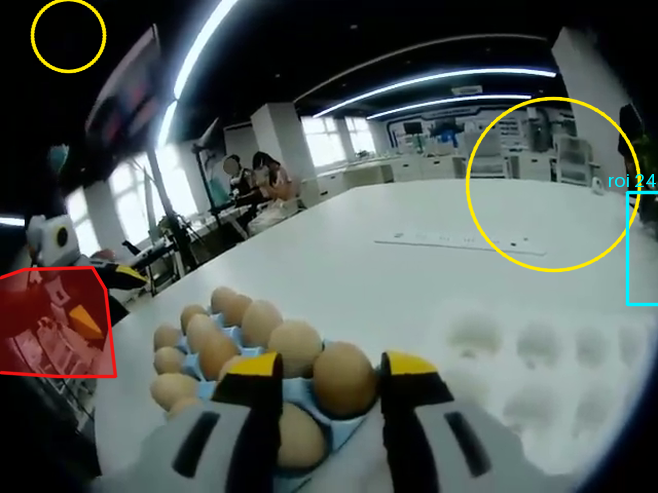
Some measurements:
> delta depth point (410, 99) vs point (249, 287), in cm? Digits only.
446
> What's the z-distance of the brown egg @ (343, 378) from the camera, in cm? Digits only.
10
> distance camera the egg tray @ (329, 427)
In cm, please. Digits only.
9
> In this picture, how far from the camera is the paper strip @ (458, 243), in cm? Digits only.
29
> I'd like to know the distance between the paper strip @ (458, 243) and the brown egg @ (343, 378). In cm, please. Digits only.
28
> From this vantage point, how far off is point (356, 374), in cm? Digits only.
11
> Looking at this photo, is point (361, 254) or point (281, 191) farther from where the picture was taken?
point (281, 191)
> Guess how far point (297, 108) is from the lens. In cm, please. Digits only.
434
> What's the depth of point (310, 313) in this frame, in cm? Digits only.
24
